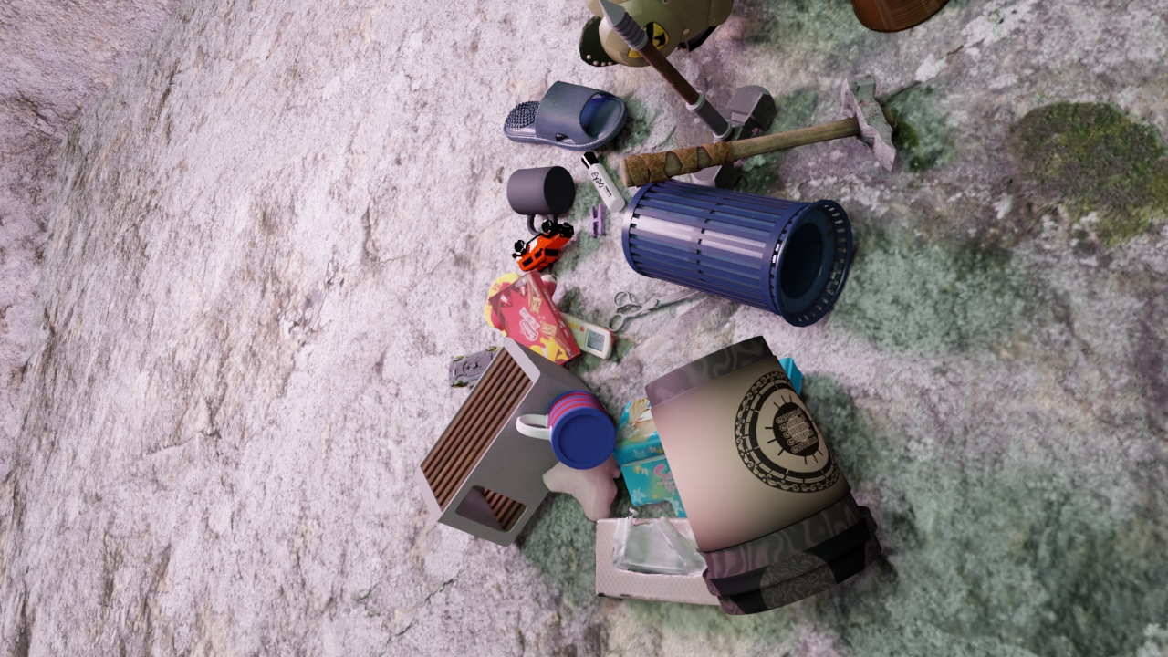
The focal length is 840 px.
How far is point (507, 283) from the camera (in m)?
1.20
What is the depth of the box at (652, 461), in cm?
94.9
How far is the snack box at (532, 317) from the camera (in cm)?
116.4
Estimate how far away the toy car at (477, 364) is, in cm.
124.9
